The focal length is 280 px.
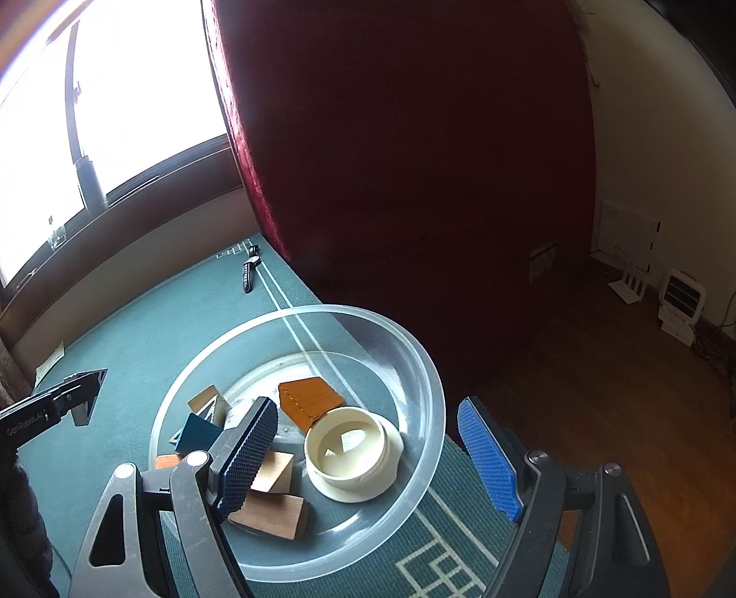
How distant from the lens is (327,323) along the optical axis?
0.874 ft

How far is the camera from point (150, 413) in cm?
22.7

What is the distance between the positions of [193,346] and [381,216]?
1.317 feet

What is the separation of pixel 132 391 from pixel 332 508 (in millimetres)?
300

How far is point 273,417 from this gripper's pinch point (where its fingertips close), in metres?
0.05

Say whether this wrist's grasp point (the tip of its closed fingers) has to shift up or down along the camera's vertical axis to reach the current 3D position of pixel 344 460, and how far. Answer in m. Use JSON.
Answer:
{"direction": "down", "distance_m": 0.047}

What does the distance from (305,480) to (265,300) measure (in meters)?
0.25

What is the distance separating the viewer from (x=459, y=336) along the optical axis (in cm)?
80.8

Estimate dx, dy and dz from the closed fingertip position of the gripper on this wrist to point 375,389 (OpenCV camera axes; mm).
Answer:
(3, 14, 86)

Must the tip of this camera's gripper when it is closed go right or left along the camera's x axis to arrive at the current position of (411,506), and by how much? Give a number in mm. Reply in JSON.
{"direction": "right", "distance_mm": 19}

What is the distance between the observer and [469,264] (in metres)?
0.71

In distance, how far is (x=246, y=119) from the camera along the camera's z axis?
0.34 meters

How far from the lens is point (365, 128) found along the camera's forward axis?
0.42m

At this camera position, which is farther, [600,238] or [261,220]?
[600,238]

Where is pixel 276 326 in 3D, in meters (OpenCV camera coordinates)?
(-0.091, 0.003, 0.265)

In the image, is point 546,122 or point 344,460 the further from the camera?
point 546,122

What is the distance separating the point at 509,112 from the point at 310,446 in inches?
35.65

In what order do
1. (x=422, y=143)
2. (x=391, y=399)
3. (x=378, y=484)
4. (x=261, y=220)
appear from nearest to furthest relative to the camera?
1. (x=378, y=484)
2. (x=391, y=399)
3. (x=422, y=143)
4. (x=261, y=220)

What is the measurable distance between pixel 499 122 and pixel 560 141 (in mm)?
479

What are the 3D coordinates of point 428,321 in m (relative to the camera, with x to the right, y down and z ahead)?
(0.149, -0.007, 0.710)

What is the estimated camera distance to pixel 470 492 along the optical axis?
139 millimetres

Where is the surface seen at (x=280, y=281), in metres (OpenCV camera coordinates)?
(-0.127, -0.061, 0.388)

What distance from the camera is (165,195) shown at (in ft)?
1.63

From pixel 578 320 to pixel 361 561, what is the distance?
1438 mm

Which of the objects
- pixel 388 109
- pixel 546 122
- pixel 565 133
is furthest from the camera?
pixel 565 133

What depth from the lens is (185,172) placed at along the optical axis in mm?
500

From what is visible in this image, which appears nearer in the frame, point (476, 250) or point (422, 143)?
point (422, 143)
